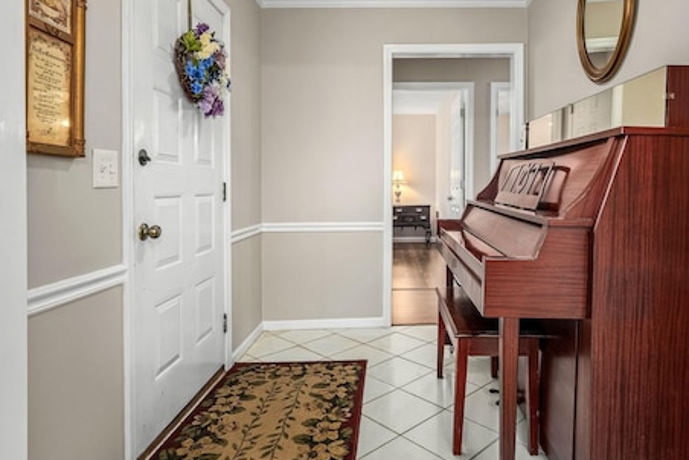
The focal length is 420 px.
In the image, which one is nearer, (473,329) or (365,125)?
(473,329)

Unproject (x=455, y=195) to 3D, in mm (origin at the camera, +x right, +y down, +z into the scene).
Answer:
(1278, -399, 4715)

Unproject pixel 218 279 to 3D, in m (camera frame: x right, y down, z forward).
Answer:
(-0.69, 0.27, 2.55)

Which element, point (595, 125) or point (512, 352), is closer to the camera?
point (512, 352)

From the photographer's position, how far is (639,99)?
1.29 metres

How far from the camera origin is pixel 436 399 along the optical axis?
7.12 feet

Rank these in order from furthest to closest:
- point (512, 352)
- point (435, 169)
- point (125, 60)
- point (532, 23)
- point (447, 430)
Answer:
point (435, 169)
point (532, 23)
point (447, 430)
point (125, 60)
point (512, 352)

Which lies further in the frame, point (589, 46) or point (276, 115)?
point (276, 115)

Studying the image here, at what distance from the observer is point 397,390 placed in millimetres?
2289

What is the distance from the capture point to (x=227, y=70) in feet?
8.35

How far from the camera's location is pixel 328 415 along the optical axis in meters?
2.08

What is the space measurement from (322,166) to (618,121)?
83.8 inches

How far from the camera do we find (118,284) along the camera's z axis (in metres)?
1.62

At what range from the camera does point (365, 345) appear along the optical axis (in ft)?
9.70

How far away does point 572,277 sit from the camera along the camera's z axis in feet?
3.88

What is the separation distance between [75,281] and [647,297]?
5.55ft

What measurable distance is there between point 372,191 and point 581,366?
83.7 inches

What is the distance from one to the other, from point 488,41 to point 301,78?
1.42m

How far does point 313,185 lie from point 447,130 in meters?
3.88

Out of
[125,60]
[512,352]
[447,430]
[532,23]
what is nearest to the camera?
[512,352]

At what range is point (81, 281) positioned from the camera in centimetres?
143

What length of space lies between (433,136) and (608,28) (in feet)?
22.0

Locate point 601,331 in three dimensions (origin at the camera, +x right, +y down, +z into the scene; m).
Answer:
(0.75, 0.29, 1.17)
